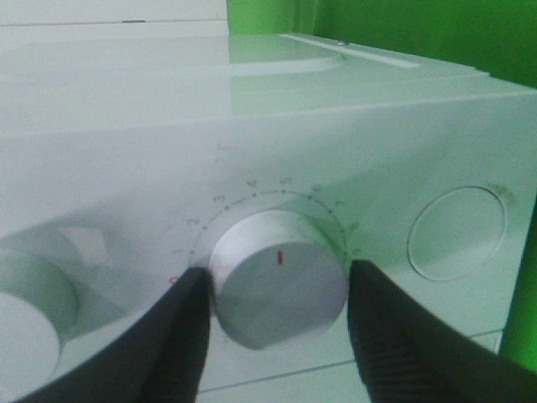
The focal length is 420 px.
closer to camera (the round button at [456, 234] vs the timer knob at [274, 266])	the timer knob
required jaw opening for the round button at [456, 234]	1.3 inches
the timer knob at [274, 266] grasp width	1.3 inches
